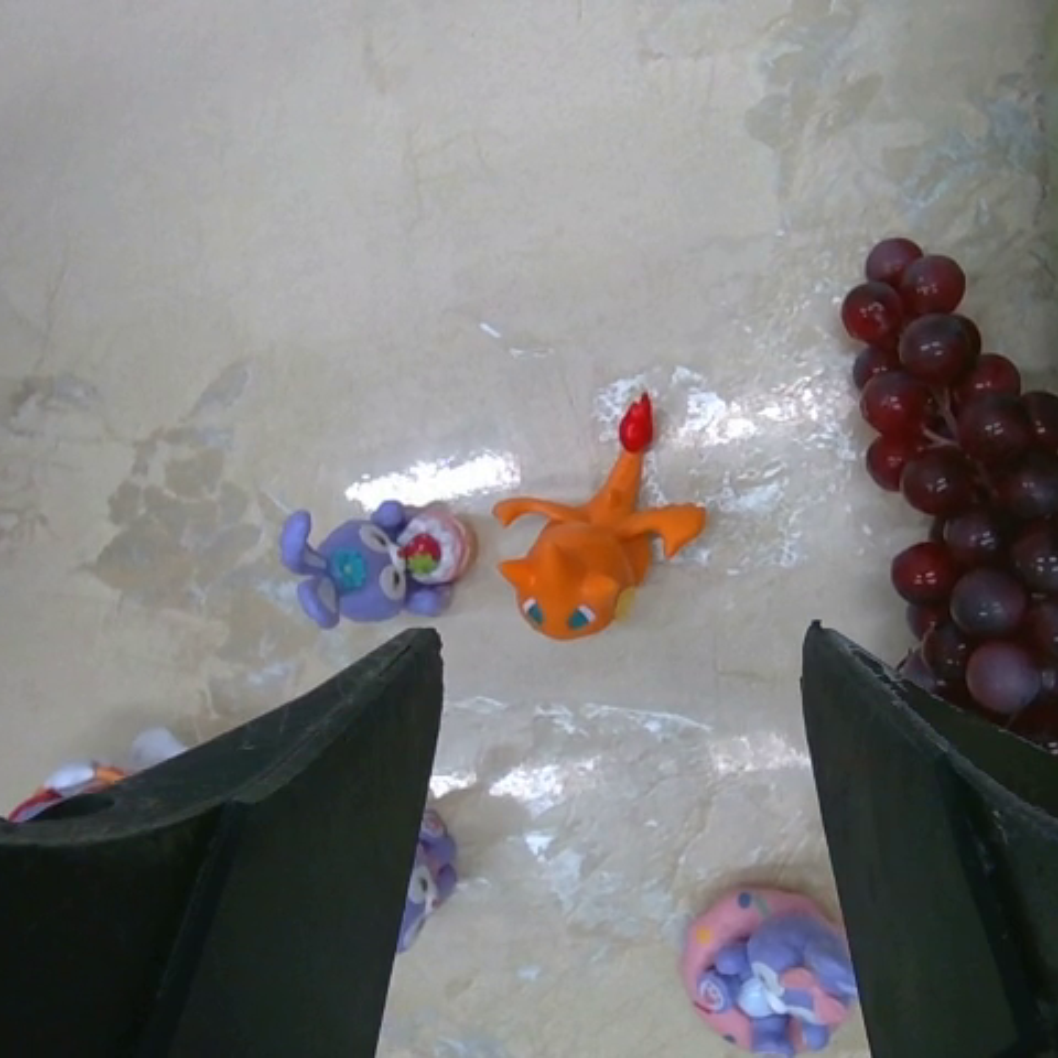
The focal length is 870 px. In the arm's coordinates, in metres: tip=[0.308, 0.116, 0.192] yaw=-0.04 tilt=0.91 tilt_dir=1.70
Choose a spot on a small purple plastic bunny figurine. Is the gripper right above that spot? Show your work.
Small purple plastic bunny figurine: at (395, 560)
Going straight down, the gripper lands at: (724, 597)
Offset right in the picture ≈ -0.113 m
Offset up in the picture ≈ 0.015 m
Picture right, in the arm's axes = (cos(yaw), sin(yaw)) = (cos(-0.04), sin(-0.04)) = (0.999, -0.040)
Picture up, in the arm's axes = (-sin(yaw), cos(yaw)) = (0.040, 0.999)
Move = offset right * picture right + offset up * picture up = -0.113 * (0.999, -0.040) + 0.015 * (0.040, 0.999) = (-0.112, 0.020) m
Goal = tip + move = (0.308, 0.116) + (-0.112, 0.020) = (0.196, 0.136) m
Distance to move = sqrt((-0.112)^2 + 0.020^2) = 0.114 m
Lined up (within 0.02 m)? 0.114 >= 0.02, so no
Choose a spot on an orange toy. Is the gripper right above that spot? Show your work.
Orange toy: at (591, 556)
Going straight down, the gripper lands at: (724, 597)
Offset right in the picture ≈ -0.037 m
Offset up in the picture ≈ 0.016 m
Picture right, in the arm's axes = (cos(yaw), sin(yaw)) = (cos(-0.04), sin(-0.04)) = (0.999, -0.040)
Picture up, in the arm's axes = (-sin(yaw), cos(yaw)) = (0.040, 0.999)
Move = offset right * picture right + offset up * picture up = -0.037 * (0.999, -0.040) + 0.016 * (0.040, 0.999) = (-0.036, 0.017) m
Goal = tip + move = (0.308, 0.116) + (-0.036, 0.017) = (0.272, 0.133) m
Distance to move = sqrt((-0.036)^2 + 0.017^2) = 0.040 m
Lined up (within 0.02 m)? 0.040 >= 0.02, so no
